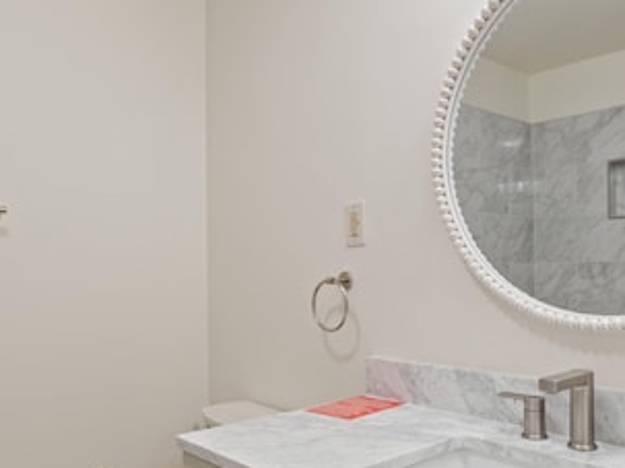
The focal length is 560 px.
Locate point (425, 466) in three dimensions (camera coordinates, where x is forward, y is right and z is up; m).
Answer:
(0.95, 0.20, -0.42)

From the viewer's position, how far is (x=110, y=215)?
1934mm

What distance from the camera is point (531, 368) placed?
1064 mm

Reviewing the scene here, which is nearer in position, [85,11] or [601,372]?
[601,372]

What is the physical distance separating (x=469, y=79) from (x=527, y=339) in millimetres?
574

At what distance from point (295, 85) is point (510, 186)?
80 cm

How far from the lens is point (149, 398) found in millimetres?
1945

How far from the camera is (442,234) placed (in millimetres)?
1264

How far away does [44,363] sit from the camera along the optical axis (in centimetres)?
177

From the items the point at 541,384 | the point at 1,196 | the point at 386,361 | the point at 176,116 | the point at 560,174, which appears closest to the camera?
the point at 541,384

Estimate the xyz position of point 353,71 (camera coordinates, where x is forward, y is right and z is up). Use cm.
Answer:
(153, 12, 42)

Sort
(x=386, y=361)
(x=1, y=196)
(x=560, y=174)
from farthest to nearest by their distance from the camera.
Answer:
(x=1, y=196) > (x=386, y=361) > (x=560, y=174)

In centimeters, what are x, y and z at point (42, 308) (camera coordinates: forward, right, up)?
(178, -81, -24)

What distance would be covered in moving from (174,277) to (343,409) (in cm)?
101

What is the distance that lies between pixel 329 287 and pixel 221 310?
60 cm

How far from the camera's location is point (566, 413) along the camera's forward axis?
3.26 feet

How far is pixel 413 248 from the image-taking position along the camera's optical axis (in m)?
1.33

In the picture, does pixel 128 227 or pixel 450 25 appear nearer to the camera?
pixel 450 25

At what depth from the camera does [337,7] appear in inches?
63.2

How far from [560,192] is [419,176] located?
1.11 feet

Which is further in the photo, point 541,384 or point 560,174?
point 560,174

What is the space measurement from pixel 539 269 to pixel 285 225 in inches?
33.6

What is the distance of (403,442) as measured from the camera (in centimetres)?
98
